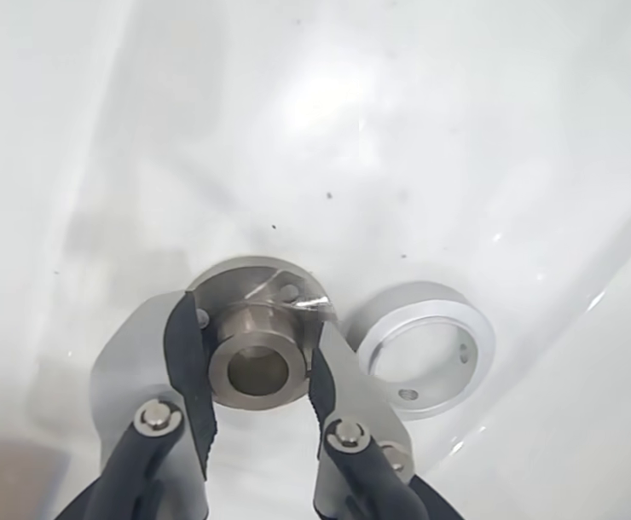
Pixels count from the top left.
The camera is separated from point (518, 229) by 14.8 cm.
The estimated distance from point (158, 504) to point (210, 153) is 9.2 cm.
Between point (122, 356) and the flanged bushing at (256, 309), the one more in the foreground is point (122, 356).
